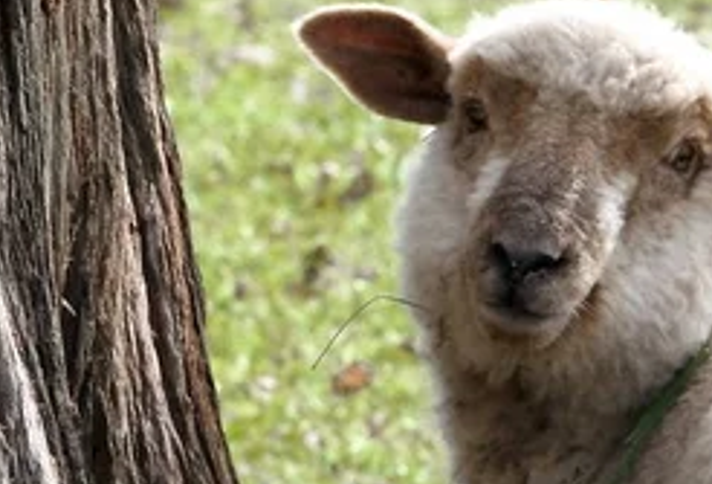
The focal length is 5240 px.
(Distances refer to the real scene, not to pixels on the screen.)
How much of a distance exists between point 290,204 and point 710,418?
36.0 ft

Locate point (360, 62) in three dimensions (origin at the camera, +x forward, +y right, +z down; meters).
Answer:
(11.03, 0.01, -0.38)

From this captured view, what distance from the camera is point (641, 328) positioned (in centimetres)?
1019

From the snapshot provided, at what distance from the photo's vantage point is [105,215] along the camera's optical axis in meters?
9.00

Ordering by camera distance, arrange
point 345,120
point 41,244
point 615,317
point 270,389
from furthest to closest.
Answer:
point 345,120 > point 270,389 > point 615,317 > point 41,244

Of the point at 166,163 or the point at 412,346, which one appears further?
the point at 412,346

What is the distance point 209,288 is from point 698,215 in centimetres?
867

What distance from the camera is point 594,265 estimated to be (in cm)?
996

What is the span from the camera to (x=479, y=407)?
10.7 m

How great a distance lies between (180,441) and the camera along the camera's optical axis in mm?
9545

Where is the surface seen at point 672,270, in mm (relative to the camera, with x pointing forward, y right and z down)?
(10258, 621, 56)

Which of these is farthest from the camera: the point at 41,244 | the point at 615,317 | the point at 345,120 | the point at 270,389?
the point at 345,120

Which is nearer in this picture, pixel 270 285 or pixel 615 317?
pixel 615 317

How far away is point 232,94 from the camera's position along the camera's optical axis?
22.9 metres

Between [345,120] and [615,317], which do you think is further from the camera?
[345,120]

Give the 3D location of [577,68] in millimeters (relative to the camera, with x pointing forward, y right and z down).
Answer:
(10234, 432, -339)

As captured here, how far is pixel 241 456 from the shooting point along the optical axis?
653 inches

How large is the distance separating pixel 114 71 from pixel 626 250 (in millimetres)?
1505

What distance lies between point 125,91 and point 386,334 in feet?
30.4

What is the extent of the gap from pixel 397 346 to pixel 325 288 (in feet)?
2.91

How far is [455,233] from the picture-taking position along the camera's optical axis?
1033 cm

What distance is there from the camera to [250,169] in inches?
841

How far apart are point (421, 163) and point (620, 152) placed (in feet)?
2.17
